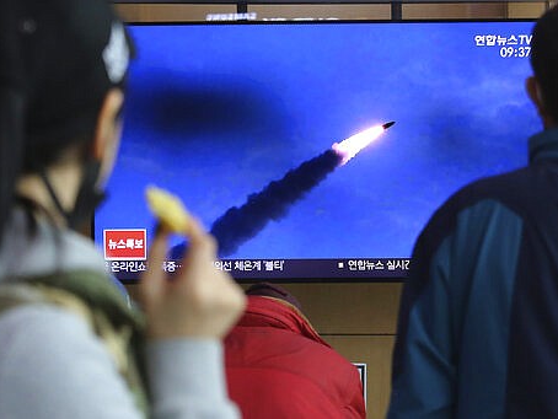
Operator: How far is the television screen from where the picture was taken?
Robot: 4.80 m
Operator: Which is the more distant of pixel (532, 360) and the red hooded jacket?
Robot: the red hooded jacket
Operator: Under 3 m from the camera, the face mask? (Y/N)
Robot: Y
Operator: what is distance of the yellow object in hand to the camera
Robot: 2.18 m
